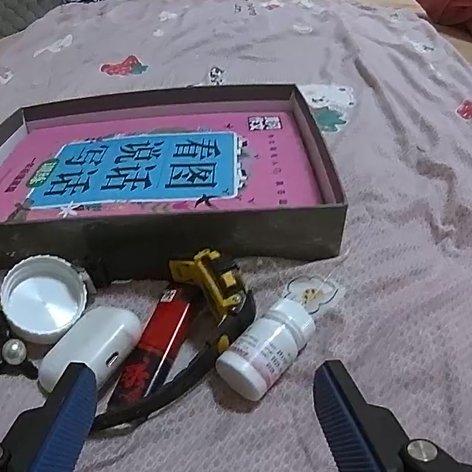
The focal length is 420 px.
Would a person facing the camera see the red lighter to the left of the white pill bottle seen at (273, 342)? Answer: no
In image terms, which way, left or right, should the gripper shift to go from the white pill bottle seen at (273, 342) over to the red lighter? Answer: left
